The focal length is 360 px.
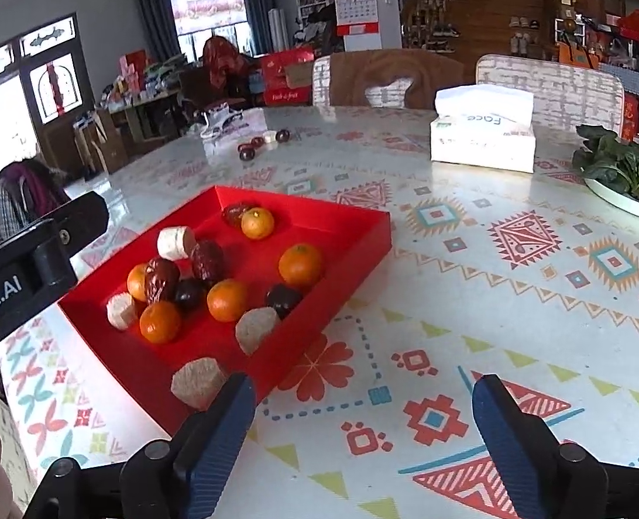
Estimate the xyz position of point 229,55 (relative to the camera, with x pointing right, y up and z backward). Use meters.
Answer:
(-0.985, 2.118, -3.232)

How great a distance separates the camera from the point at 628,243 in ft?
0.853

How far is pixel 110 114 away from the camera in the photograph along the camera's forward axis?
374.6cm

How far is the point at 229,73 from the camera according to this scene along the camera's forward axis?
3.346 meters

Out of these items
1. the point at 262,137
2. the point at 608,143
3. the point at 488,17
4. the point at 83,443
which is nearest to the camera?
the point at 83,443

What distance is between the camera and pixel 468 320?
0.230 m

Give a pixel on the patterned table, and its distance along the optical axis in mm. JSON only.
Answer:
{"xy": [572, 322], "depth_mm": 205}

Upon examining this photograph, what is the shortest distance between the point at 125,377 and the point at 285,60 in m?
2.950

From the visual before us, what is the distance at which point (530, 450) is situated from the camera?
0.209ft

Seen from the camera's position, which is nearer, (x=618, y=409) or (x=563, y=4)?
(x=618, y=409)

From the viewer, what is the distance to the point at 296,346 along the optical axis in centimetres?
22.7

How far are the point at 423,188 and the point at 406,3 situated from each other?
3.324 m

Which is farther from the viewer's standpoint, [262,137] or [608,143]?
[262,137]

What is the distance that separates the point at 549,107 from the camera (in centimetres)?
72.0

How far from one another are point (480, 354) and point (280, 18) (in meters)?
7.622

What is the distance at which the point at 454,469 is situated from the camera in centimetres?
15.0

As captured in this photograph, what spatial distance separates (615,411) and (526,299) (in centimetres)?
11.0

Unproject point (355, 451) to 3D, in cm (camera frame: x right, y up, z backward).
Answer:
(1.7, -10.2, -17.1)
